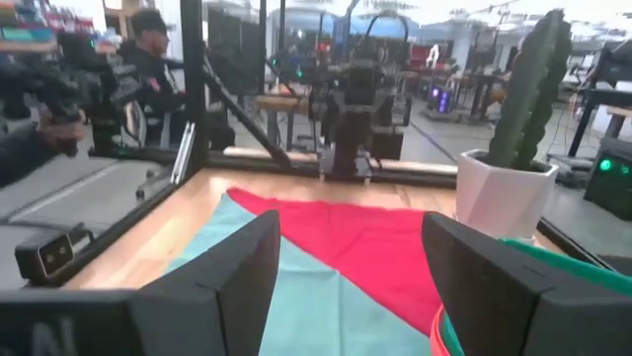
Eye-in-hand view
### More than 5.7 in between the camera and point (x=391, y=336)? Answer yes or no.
yes

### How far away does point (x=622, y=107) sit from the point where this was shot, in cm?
around 306.3 cm

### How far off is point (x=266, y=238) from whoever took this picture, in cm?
around 8.8 cm

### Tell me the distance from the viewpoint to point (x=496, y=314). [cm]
around 6.8 cm

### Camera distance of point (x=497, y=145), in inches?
around 20.0 in

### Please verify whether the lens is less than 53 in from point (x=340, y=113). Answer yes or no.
yes

